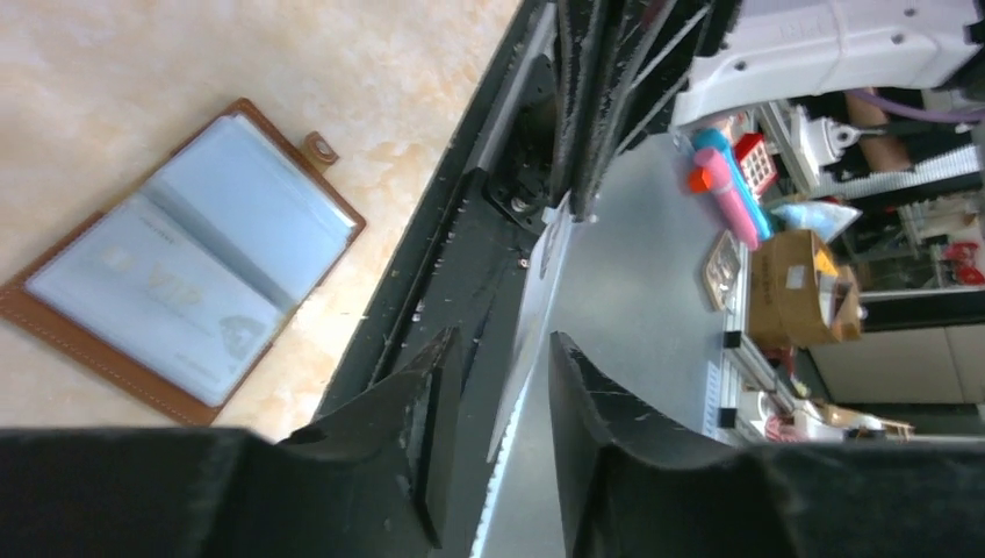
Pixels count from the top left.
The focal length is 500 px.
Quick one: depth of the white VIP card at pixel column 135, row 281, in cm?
I'd say 23.4cm.
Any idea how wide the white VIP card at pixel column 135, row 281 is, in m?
About 0.060m, judging by the image.
